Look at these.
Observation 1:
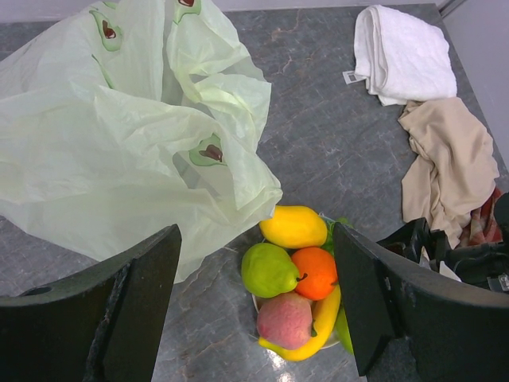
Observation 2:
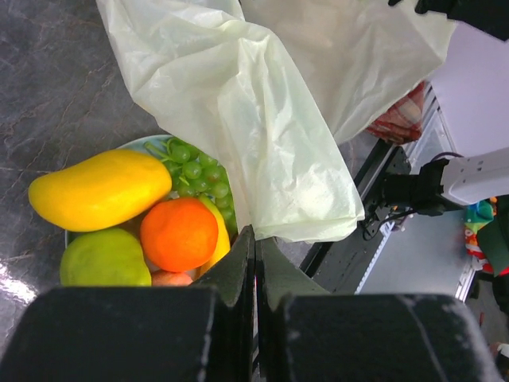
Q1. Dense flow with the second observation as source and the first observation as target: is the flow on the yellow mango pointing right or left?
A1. right

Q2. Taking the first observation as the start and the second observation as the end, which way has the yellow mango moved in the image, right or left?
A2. left

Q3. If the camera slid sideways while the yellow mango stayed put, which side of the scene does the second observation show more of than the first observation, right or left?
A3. right

